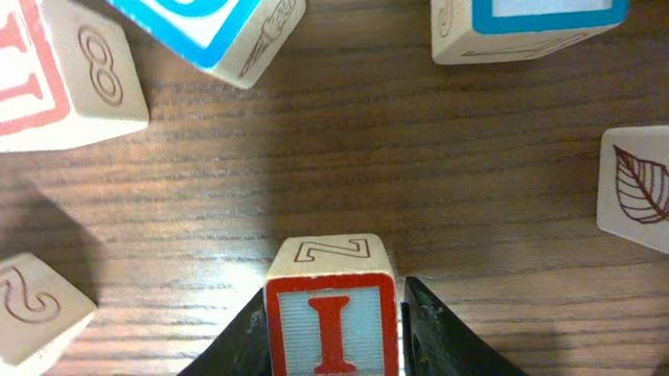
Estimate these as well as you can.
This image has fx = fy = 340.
- After rotating the image a quarter turn to the right, would the cube at (x=486, y=30) sit above or below the wooden block at (x=330, y=307)?
= below
- To wedge a folded napkin into the gap between the wooden block at (x=330, y=307) and the cube at (x=486, y=30), which side of the wooden block at (x=330, y=307) should it go against, from the camera's view: left or right?
= right
